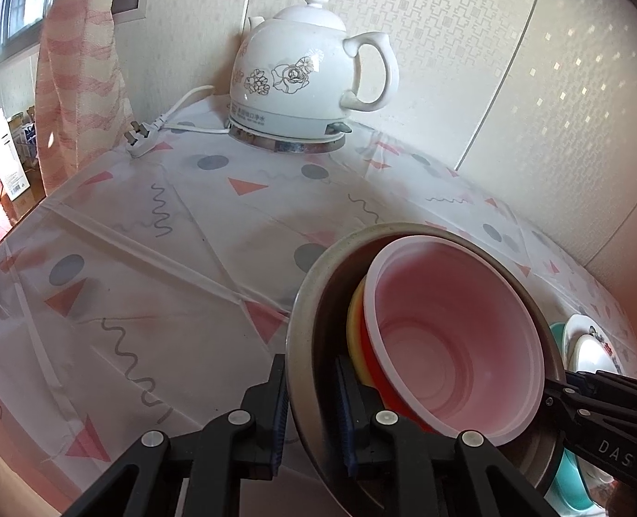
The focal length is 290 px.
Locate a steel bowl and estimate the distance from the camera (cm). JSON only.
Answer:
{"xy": [305, 299], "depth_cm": 11.3}

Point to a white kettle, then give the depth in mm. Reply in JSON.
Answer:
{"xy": [302, 76], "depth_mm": 239}

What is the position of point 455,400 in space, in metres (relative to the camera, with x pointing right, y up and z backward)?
(0.082, -0.081, -0.138)

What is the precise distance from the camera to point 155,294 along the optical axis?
15.0 cm

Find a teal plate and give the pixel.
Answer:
(569, 483)

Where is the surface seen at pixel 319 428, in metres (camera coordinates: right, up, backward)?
(0.001, -0.055, -0.081)

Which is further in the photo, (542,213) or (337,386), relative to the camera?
(542,213)

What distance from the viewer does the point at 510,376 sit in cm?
12.4

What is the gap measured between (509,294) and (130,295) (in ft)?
0.762

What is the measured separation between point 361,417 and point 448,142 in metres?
0.441

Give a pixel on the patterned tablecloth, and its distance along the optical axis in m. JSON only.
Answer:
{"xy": [149, 252], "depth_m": 0.169}

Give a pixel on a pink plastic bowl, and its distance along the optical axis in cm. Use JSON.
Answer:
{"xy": [458, 335], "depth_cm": 16.2}

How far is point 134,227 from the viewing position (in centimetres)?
18.0

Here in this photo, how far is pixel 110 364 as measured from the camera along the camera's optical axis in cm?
11.4

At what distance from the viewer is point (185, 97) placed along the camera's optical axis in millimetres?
264

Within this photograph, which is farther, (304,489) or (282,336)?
(282,336)

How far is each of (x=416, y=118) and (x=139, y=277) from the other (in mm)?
418

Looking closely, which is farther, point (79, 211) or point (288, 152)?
point (288, 152)

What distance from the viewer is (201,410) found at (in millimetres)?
114

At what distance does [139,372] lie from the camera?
117mm

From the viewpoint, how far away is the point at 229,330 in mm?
148

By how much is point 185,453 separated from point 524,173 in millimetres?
538
